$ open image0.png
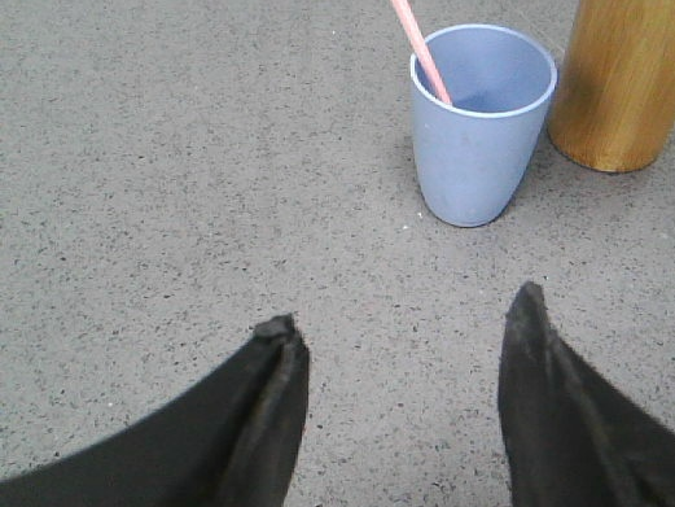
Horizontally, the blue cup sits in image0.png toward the right.
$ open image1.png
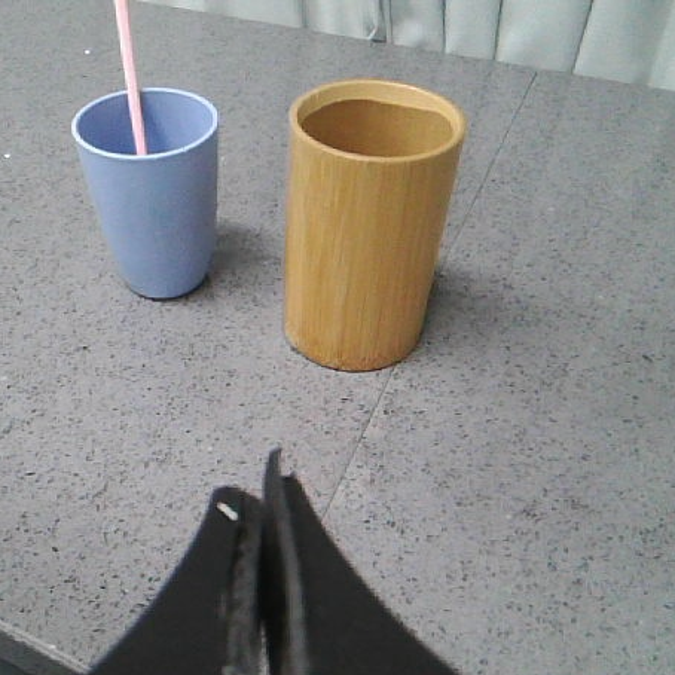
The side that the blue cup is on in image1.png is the left.
